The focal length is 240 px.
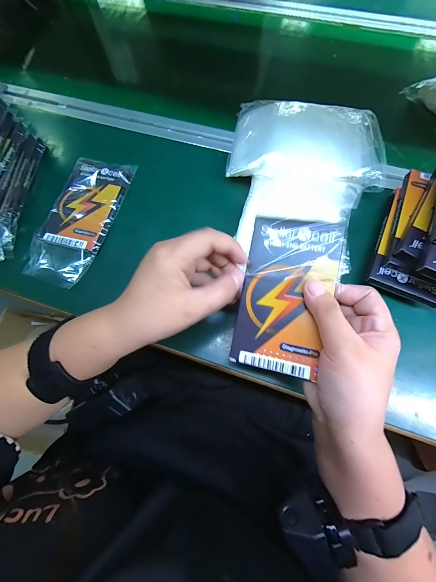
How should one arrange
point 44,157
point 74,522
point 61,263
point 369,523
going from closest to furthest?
point 74,522 < point 369,523 < point 61,263 < point 44,157

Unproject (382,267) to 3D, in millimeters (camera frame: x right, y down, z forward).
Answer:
(188, -27, 273)

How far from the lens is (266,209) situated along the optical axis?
1.063ft

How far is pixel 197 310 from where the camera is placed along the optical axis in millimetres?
195

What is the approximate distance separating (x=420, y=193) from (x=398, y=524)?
0.32 m

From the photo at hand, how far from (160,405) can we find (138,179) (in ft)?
1.06

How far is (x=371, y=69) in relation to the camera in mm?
504

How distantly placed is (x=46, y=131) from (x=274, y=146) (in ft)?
1.18

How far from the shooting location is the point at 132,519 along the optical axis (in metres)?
0.16

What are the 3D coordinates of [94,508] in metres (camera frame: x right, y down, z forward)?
(-0.087, 0.153, 0.168)

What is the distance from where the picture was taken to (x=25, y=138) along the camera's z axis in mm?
349

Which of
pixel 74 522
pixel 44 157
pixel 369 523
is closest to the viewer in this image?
pixel 74 522

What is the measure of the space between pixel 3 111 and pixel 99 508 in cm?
45.2

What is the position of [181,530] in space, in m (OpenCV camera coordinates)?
(-0.025, 0.165, 0.165)

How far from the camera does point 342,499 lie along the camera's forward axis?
0.19 meters

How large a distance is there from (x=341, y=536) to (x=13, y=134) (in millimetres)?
563

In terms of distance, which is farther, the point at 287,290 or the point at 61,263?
the point at 61,263

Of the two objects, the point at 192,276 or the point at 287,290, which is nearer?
the point at 287,290

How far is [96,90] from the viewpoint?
748 mm

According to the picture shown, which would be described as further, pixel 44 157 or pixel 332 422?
pixel 44 157

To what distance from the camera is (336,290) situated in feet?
0.67

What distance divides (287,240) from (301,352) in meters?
0.10

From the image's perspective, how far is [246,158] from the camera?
32.3 cm
